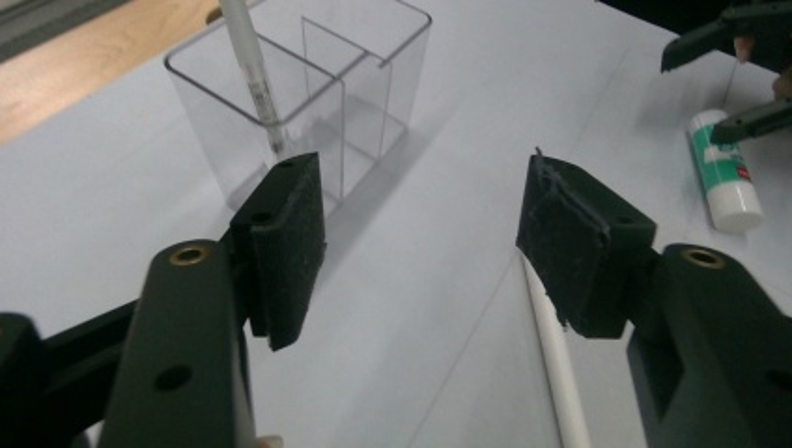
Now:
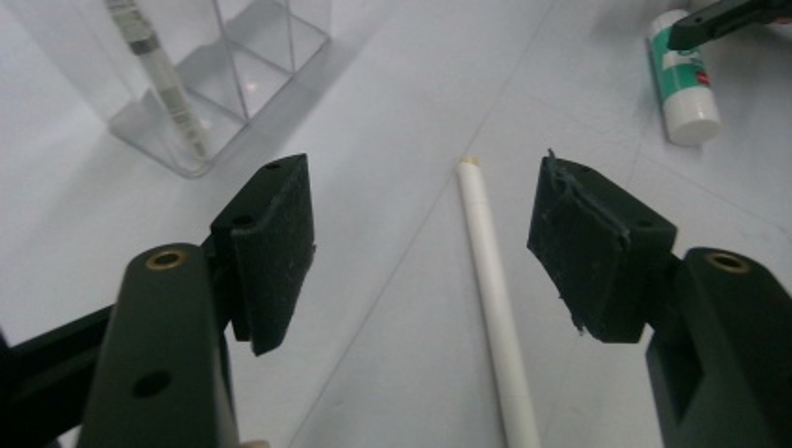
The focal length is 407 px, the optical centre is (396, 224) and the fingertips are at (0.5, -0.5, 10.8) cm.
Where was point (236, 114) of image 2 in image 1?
[331, 194]
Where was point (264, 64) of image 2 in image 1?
[355, 151]
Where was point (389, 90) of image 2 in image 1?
[459, 175]
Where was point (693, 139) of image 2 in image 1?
[737, 227]
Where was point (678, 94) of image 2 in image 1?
[721, 186]
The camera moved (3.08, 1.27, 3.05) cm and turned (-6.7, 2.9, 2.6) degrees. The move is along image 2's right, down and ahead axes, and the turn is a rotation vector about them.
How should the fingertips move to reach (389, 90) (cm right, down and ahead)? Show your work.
Match in image 1: (459, 175)
Lens distortion: small
With the camera's turn undone = (459, 175) rotated by (6.7, -2.9, -2.6) degrees = (436, 124)
Parallax in x = 436 - 389 = 47 px
Pixels from centre = 436 - 396 = 40 px
Depth = (focal length * move right - pixels from centre * move ahead) / parallax = (407 * 3.08 - 40 * 3.05) / 47 = (1253.56 - 122) / 47 = 1131.56 / 47 = 24.1 cm
Right of the camera = (x - centre x) * depth / focal length = (389 - 396) * 24.1 / 407 = -0.4 cm
Down from the camera = (y - centre y) * depth / focal length = (90 - 224) * 24.1 / 407 = -7.9 cm
From the fingertips = (right, down, depth) - fingertips = (-0.4, -7.9, 24.1) - (0.5, -0.5, 10.8) = (-0.9, -7.4, 13.3) cm
Is that point where the fingertips would close? no
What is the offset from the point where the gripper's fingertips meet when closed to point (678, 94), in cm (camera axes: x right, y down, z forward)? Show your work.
Match in image 1: (721, 186)
Lens distortion: small
With the camera's turn undone = (721, 186) rotated by (6.7, -2.9, -2.6) degrees = (691, 126)
Parallax in y = 126 - 94 = 32 px
Pixels from centre = 126 - 224 = -98 px
Depth = (focal length * move down - pixels from centre * move ahead) / parallax = (407 * 1.27 - (-98) * 3.05) / 32 = (516.89 - (-298.9)) / 32 = 815.79 / 32 = 25.5 cm
Right of the camera: about 17.9 cm
Down from the camera: about -8.3 cm
From the fingertips = (right, down, depth) - fingertips = (17.9, -8.3, 25.5) - (0.5, -0.5, 10.8) = (17.4, -7.8, 14.7) cm
Is that point where the fingertips would close? no
